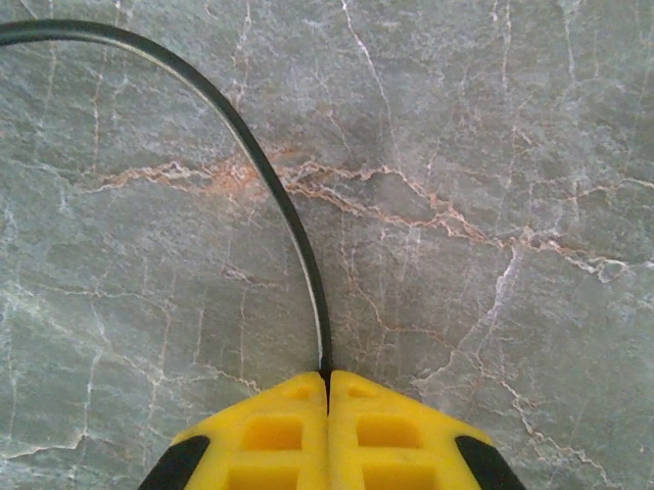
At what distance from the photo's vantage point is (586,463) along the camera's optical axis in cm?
10.2

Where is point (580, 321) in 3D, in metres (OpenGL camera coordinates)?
(0.059, -0.019, -0.094)

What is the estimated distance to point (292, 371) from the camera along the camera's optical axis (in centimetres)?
9.3

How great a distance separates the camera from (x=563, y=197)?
88mm

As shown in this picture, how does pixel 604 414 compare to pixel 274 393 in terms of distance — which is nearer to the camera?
pixel 274 393

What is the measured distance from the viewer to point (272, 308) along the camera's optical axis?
0.090 metres

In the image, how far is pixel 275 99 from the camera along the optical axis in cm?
8.2

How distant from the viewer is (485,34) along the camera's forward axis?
8.1cm

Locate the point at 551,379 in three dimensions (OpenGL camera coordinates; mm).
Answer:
(54, -34, -97)

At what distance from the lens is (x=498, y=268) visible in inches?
3.58

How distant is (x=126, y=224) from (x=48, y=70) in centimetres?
3.3

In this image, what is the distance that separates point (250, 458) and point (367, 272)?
0.147ft

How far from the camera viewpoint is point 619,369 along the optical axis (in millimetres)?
97

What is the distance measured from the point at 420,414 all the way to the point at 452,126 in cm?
5.8

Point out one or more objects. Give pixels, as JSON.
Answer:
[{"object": "black cable", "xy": [273, 189]}]
